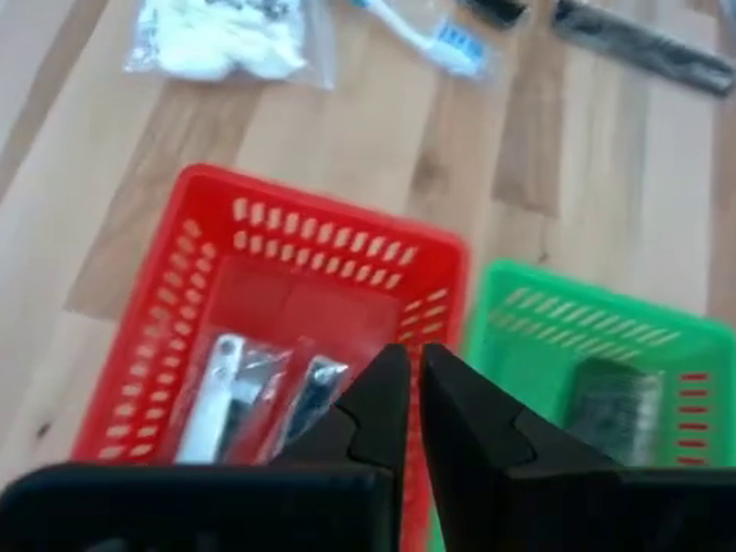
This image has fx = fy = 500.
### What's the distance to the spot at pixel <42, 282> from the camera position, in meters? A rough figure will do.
about 0.21 meters

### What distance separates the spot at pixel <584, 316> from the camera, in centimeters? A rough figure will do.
about 21 centimeters

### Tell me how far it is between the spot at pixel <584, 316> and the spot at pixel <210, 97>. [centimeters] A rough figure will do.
about 21 centimeters

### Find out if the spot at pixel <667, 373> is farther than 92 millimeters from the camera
yes

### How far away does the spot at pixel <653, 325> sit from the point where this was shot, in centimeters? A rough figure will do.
about 20 centimeters

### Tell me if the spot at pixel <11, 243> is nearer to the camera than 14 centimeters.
no

